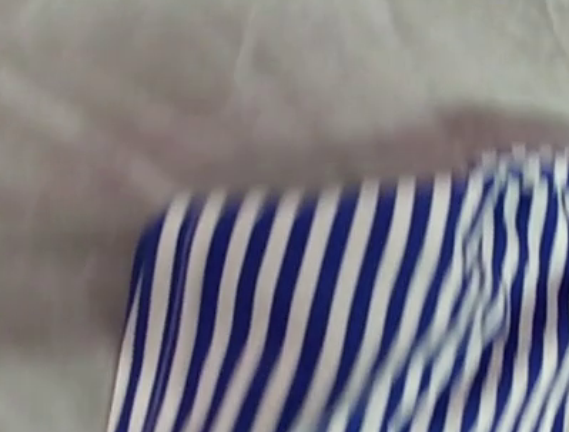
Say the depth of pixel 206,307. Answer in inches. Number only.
6.4
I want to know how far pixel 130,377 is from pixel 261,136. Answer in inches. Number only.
3.1
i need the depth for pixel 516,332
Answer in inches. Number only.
6.9
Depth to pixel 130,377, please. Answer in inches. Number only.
6.1
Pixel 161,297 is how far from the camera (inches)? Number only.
6.3
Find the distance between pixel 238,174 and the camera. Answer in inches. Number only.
6.8
